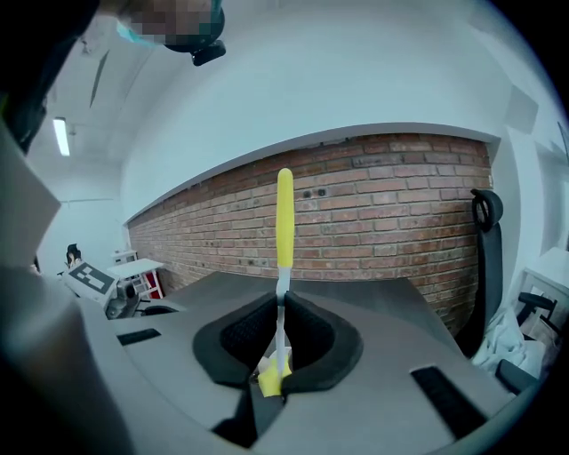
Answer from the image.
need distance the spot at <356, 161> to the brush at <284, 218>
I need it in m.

I get 0.604 m.

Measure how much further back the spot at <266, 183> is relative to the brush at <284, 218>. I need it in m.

0.590 m.

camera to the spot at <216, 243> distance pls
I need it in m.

The depth is 0.887 m.

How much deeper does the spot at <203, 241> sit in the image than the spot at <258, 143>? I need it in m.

Something like 0.398 m.

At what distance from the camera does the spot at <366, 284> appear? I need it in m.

Roughly 0.532 m.

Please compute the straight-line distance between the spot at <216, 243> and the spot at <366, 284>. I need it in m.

I'd say 0.944 m.

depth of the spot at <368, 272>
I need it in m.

About 0.567 m from the camera.

